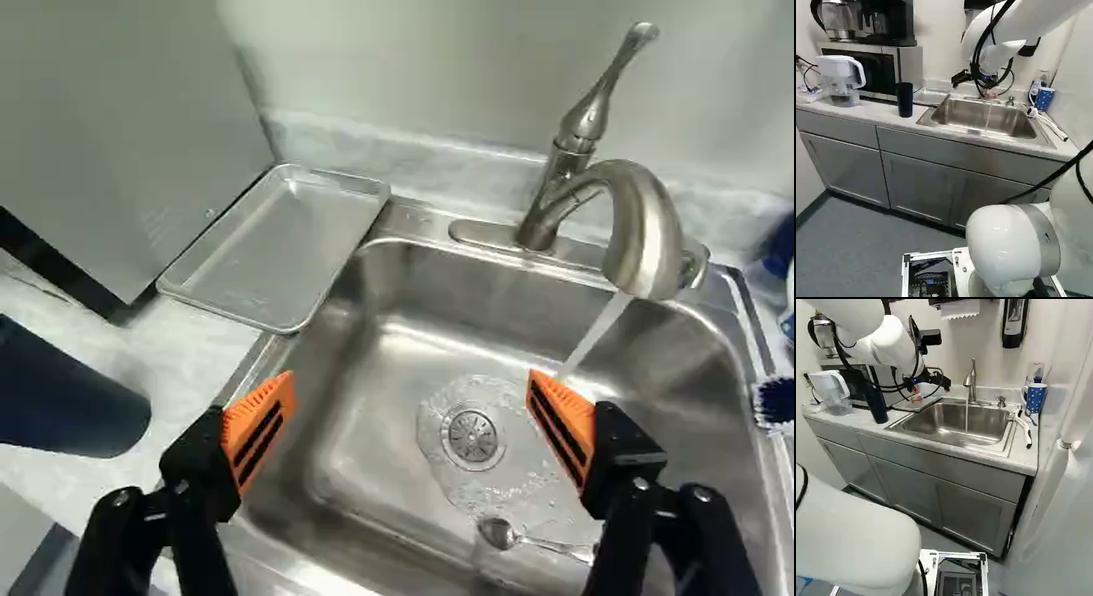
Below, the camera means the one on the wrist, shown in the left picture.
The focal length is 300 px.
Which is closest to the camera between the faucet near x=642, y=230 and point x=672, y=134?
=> The faucet near x=642, y=230
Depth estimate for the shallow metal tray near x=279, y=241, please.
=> 49.0 centimetres
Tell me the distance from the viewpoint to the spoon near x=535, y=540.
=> 43.4 centimetres
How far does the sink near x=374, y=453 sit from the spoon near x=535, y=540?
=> 27.3 centimetres
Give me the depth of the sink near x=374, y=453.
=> 50.3 centimetres
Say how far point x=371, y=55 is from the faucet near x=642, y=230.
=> 44.1 centimetres
